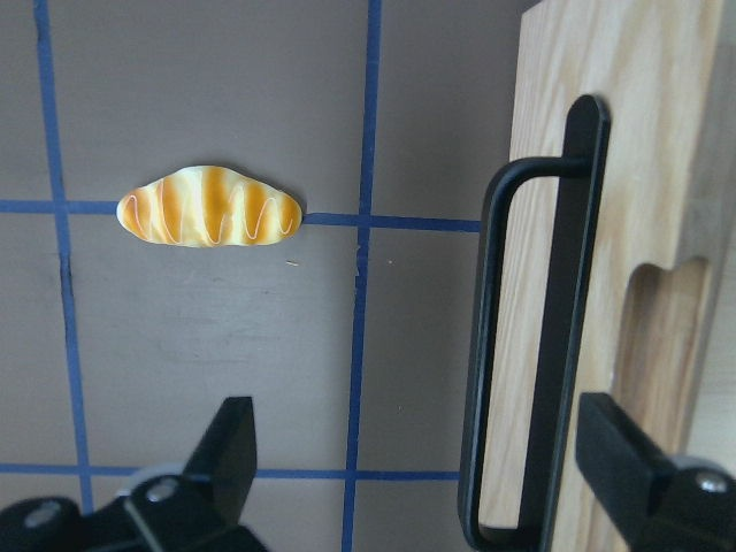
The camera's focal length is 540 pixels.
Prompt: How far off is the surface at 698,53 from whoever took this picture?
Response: Depth: 171 millimetres.

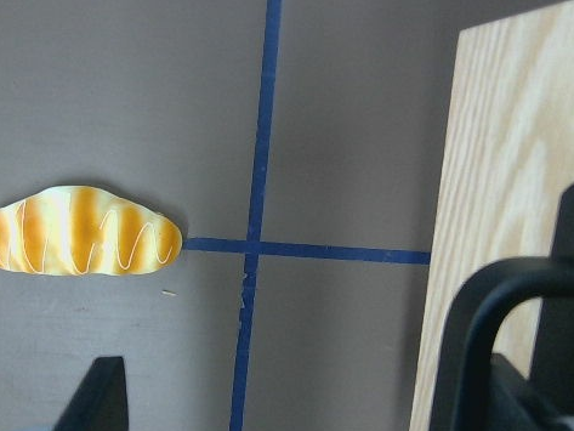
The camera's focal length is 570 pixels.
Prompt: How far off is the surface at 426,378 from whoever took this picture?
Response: Depth: 270 millimetres.

